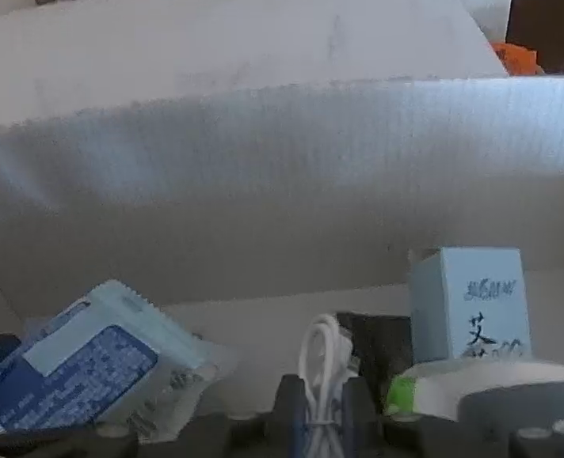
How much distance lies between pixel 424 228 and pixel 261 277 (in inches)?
2.92

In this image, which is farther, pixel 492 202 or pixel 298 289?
pixel 298 289

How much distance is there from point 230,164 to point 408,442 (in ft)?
0.448

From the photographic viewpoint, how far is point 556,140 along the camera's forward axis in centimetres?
20.7

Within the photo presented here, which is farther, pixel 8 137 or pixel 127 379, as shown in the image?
pixel 8 137

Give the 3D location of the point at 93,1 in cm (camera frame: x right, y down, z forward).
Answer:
(-18.1, -21.5, 50.9)

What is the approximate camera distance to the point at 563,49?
5.862 feet

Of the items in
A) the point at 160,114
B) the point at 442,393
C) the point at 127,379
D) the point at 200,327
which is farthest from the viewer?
the point at 200,327

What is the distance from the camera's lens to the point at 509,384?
0.396 feet

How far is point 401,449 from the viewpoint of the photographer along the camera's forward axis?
0.100 m

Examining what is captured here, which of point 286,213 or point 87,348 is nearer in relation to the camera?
point 87,348

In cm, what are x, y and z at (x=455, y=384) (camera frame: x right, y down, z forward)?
(4.1, 3.7, 13.3)

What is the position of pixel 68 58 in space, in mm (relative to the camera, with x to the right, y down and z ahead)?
(-174, -138, 442)

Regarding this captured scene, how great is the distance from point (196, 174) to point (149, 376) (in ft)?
0.257

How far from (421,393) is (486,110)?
11.0 centimetres

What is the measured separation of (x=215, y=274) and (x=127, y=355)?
0.087 meters

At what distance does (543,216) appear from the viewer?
23.7cm

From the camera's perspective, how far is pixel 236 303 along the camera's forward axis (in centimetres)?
27.0

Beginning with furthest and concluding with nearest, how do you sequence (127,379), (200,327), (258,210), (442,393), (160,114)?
1. (200,327)
2. (258,210)
3. (160,114)
4. (127,379)
5. (442,393)

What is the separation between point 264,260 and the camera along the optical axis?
0.253 meters

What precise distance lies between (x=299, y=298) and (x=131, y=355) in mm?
108

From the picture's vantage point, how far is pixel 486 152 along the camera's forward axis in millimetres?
212

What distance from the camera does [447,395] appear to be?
0.430 ft
